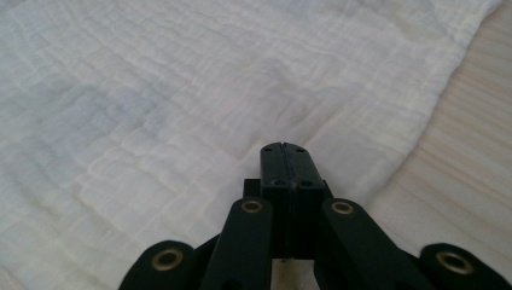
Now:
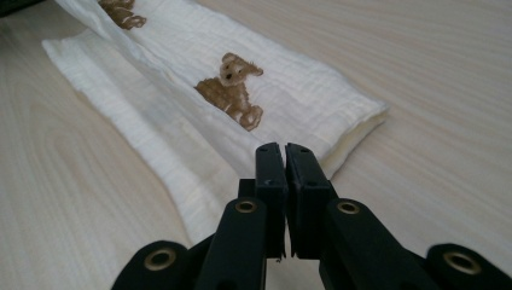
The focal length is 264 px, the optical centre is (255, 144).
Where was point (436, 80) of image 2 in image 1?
[447, 115]
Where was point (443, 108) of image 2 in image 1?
[460, 167]
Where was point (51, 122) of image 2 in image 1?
out of view
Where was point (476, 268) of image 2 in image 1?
on the gripper
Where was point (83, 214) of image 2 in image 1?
out of view
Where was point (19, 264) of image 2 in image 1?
out of view
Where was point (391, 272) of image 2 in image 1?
on the gripper
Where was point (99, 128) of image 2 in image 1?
out of view
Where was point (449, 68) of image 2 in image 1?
[465, 93]
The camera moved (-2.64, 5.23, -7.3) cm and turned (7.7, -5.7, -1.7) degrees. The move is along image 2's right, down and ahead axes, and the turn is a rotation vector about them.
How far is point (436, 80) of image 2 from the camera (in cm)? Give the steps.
In image 1: (447, 115)
Lens distortion: small
Corrected for the turn = (447, 115) rotated by (-7.7, 5.7, 1.7) degrees = (490, 156)
Parallax in y = 156 - 80 = 76 px
Pixels from centre = 156 - 144 = 12 px
Depth = (focal length × move down - pixels from centre × move ahead) / parallax = (264 × 5.23 - 12 × (-7.3)) / 76 = (1380.72 - (-87.6)) / 76 = 1468.32 / 76 = 19.3 cm
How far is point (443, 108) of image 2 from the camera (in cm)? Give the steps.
In image 1: (460, 167)
Lens distortion: small
Corrected for the turn = (460, 167) rotated by (-7.7, 5.7, 1.7) degrees = (510, 214)
Parallax in y = 214 - 108 = 106 px
Pixels from centre = 214 - 144 = 70 px
Depth = (focal length × move down - pixels from centre × move ahead) / parallax = (264 × 5.23 - 70 × (-7.3)) / 106 = (1380.72 - (-511)) / 106 = 1891.72 / 106 = 17.8 cm
